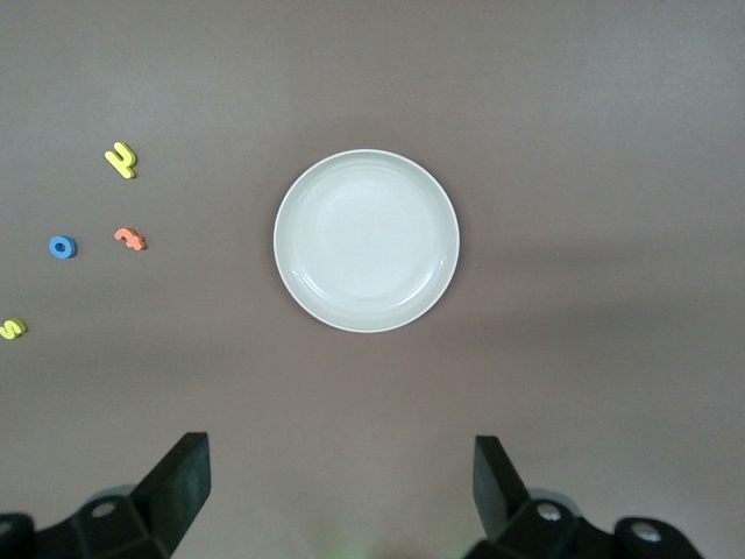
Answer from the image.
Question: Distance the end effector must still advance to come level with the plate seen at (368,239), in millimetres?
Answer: That'd be 346 mm.

